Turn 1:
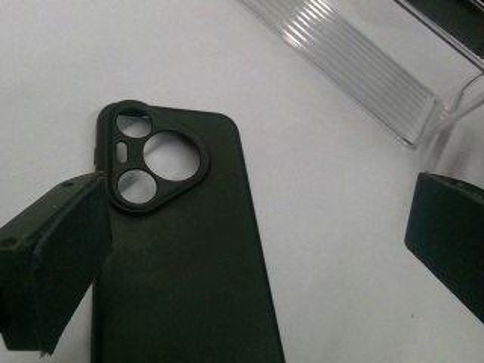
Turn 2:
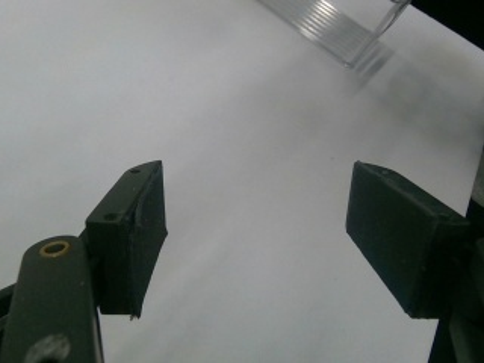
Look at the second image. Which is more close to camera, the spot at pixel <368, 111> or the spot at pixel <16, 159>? Between the spot at pixel <368, 111> and the spot at pixel <16, 159>, the one closer to the camera is the spot at pixel <16, 159>.
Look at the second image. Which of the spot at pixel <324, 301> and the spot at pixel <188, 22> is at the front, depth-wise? Of the spot at pixel <324, 301> and the spot at pixel <188, 22>, the one in front from the camera's view is the spot at pixel <324, 301>.
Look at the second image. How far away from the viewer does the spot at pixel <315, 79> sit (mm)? Relative to the camera, the spot at pixel <315, 79> sits at a depth of 313 millimeters.
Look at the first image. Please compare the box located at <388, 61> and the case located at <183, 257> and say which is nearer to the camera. When the box located at <388, 61> and the case located at <183, 257> are compared by distance to the camera, the closer is the case.
